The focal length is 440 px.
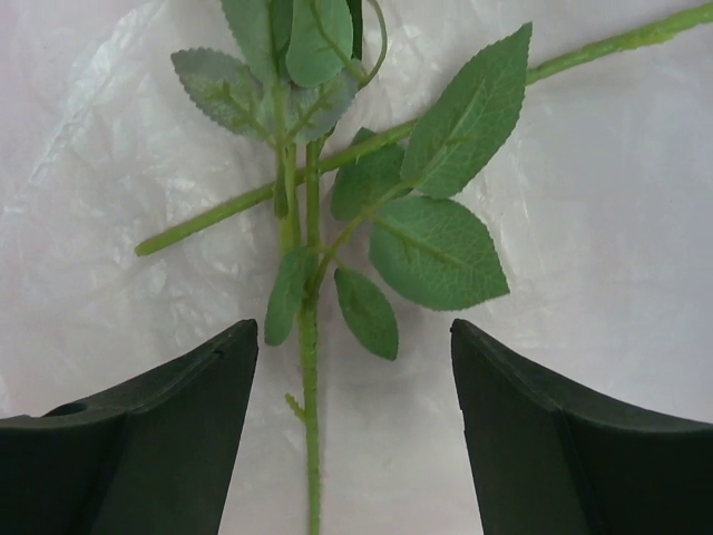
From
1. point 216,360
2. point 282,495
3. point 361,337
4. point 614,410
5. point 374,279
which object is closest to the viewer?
point 614,410

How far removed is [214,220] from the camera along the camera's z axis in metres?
0.16

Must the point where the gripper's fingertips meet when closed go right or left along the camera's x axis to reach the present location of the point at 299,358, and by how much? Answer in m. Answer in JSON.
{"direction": "left", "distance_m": 0.022}

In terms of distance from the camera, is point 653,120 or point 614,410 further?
point 653,120

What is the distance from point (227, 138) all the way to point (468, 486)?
17.7 centimetres

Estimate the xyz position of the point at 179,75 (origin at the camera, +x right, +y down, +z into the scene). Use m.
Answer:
(-0.045, -0.050, 0.111)

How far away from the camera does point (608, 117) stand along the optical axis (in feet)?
0.50

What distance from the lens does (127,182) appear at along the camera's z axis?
0.509 ft

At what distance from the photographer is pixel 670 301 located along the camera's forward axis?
0.17 m

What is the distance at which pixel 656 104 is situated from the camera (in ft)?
0.50

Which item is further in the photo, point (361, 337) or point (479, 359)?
point (361, 337)

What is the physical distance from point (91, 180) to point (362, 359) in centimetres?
12.0

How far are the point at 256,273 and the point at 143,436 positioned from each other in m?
0.10

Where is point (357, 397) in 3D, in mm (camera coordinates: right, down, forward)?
(0, 52, 182)

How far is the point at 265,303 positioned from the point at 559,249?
0.375 feet

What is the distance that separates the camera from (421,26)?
0.14 meters

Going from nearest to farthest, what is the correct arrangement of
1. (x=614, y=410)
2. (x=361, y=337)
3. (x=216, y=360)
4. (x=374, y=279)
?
(x=614, y=410), (x=216, y=360), (x=361, y=337), (x=374, y=279)

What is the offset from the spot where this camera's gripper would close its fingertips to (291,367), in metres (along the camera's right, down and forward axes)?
(-0.025, 0.019, 0.028)

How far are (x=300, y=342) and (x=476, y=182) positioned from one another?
3.36 inches

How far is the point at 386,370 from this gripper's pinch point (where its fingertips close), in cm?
3.9

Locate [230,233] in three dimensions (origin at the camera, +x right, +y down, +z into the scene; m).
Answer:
(-0.047, -0.014, 0.161)

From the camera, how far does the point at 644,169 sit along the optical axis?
158mm

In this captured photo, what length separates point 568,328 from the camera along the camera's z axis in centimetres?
17.5

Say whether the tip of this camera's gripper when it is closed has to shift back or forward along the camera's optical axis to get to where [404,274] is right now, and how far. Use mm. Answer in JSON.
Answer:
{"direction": "back", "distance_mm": 21}

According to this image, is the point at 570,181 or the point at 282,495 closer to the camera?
the point at 570,181

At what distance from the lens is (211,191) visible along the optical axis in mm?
157
